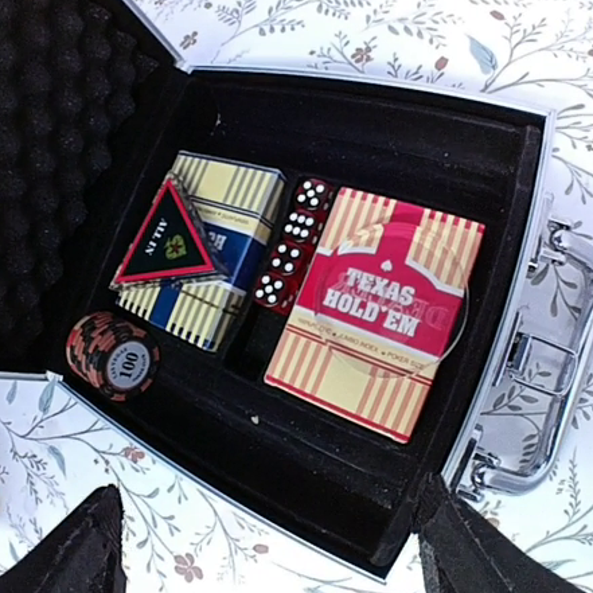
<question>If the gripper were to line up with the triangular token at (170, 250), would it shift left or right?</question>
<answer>The triangular token at (170, 250)? left.</answer>
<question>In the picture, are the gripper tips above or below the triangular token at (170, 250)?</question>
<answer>In the picture, the gripper tips are below the triangular token at (170, 250).</answer>
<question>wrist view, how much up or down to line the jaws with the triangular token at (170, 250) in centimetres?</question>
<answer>That's 0.6 cm up, gripper frame.</answer>
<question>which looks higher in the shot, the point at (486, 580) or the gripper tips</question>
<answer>The gripper tips are higher in the shot.</answer>
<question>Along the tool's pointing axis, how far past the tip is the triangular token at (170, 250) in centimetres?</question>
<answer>13.8 cm or so.</answer>
